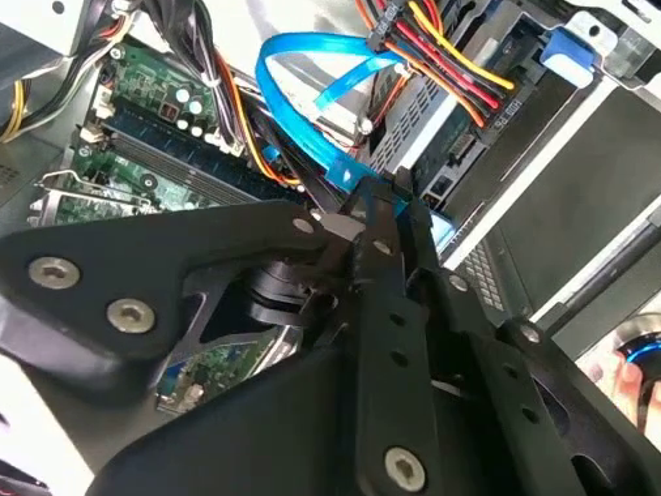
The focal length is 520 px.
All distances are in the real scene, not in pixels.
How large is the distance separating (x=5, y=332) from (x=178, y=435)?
1.02 inches

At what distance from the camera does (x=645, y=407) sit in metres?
0.393

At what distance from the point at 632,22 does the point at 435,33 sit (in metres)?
0.056

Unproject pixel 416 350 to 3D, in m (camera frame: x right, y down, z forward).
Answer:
(0.014, 0.017, 0.085)

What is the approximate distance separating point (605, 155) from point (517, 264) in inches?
2.80

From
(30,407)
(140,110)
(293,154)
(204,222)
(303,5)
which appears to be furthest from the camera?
(140,110)

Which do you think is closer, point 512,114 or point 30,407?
point 30,407

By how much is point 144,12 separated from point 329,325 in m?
0.268

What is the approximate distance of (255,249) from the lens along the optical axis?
0.320 ft

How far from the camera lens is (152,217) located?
0.091 meters

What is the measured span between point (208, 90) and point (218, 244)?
0.793 ft

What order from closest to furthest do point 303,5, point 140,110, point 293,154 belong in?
point 293,154 < point 303,5 < point 140,110

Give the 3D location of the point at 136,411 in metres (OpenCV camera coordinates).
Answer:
(-0.026, 0.022, 0.071)

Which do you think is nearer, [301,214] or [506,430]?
[506,430]

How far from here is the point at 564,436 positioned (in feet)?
0.329

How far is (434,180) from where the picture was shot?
0.191 m

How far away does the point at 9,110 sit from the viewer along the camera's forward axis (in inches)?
13.22

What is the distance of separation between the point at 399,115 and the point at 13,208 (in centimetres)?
23.4

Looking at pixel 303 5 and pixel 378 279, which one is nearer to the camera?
pixel 378 279

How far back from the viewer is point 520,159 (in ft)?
0.609

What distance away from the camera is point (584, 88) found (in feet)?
0.560

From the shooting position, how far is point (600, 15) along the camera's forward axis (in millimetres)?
150

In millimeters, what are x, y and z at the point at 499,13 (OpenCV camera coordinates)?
(59, -82, 176)
